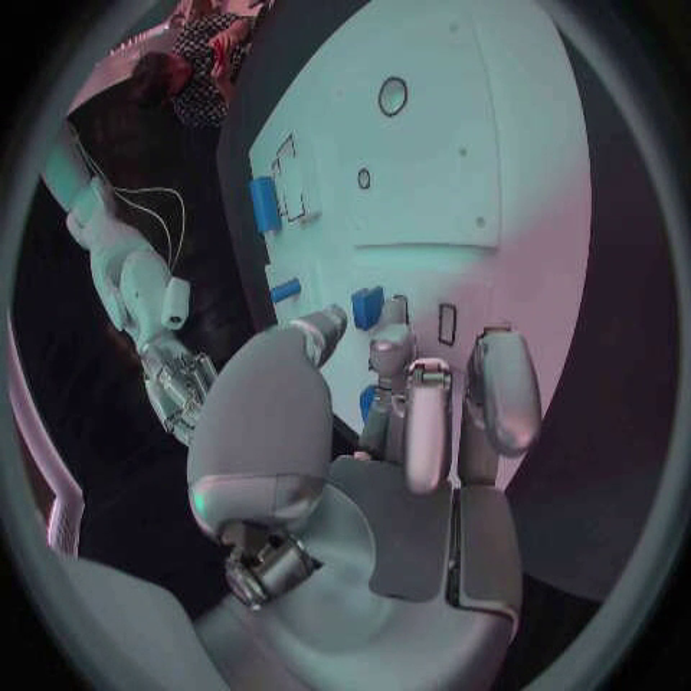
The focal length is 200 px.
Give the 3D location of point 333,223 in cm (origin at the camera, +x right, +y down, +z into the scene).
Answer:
(-1.6, -9.1, 16.7)

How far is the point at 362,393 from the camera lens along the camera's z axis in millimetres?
224

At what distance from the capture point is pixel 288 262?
0.835ft

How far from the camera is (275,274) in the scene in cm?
29.6

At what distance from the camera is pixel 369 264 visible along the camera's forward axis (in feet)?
0.507

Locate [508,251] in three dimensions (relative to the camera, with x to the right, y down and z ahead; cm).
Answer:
(8.6, -4.1, 8.0)

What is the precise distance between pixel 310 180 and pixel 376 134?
0.266ft

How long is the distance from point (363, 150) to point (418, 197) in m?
0.053

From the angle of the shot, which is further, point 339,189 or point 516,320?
point 339,189

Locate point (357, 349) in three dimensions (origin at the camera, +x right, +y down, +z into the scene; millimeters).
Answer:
(8, 3, 212)

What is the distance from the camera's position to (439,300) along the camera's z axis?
0.119m

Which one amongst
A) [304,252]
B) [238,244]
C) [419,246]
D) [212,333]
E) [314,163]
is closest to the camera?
[419,246]

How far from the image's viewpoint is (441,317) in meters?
0.121

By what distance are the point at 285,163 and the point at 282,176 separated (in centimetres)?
1.6

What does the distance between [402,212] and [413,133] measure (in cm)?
4.2

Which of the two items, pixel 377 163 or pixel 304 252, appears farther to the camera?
pixel 304 252

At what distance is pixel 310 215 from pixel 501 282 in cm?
16.8

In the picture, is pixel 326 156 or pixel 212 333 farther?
pixel 212 333

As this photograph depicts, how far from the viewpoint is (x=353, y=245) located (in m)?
0.155

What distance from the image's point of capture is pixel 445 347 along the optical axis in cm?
12.6

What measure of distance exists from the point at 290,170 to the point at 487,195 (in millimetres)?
179

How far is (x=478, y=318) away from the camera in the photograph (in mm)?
104

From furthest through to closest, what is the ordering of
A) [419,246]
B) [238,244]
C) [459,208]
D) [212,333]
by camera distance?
[212,333]
[238,244]
[419,246]
[459,208]
